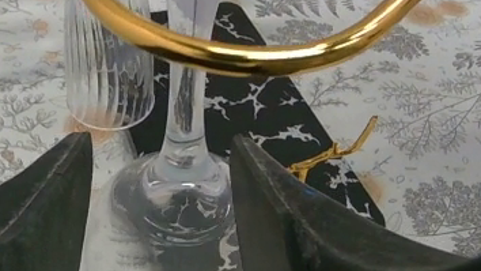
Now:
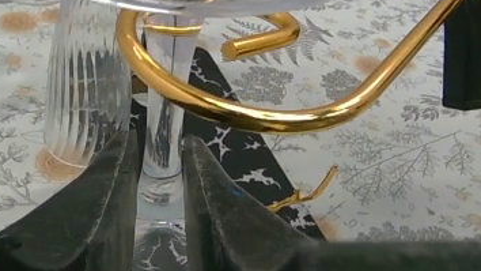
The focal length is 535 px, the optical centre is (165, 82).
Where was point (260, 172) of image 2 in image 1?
[297, 128]
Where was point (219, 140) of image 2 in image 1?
[253, 97]
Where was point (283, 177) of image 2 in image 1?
[322, 133]
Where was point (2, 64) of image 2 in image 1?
[29, 31]
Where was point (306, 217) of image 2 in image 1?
[348, 173]
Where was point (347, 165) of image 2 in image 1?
[392, 118]
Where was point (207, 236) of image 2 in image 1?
on the gripper
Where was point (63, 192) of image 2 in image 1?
on the gripper
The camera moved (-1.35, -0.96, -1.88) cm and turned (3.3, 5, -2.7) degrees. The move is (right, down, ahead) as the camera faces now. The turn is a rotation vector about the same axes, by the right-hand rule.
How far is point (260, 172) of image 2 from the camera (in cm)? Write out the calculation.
In image 1: (297, 128)
Lens distortion: small
Corrected for the turn = (297, 128) rotated by (-3.3, -5, 2.7) degrees = (246, 163)
Parallax in x = 246 - 260 = -14 px
Pixels from centre = 246 - 165 = 81 px
Depth = (focal length × move right - pixels from centre × move ahead) / parallax = (535 × (-1.35) - 81 × (-1.88)) / (-14) = (-722.25 - (-152.28)) / (-14) = -569.97 / (-14) = 40.7 cm
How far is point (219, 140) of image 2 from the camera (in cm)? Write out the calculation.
In image 1: (253, 97)
Lens distortion: small
Corrected for the turn = (253, 97) rotated by (-3.3, -5, 2.7) degrees = (204, 131)
Parallax in x = 204 - 219 = -15 px
Pixels from centre = 204 - 165 = 39 px
Depth = (focal length × move right - pixels from centre × move ahead) / parallax = (535 × (-1.35) - 39 × (-1.88)) / (-15) = (-722.25 - (-73.32)) / (-15) = -648.93 / (-15) = 43.3 cm
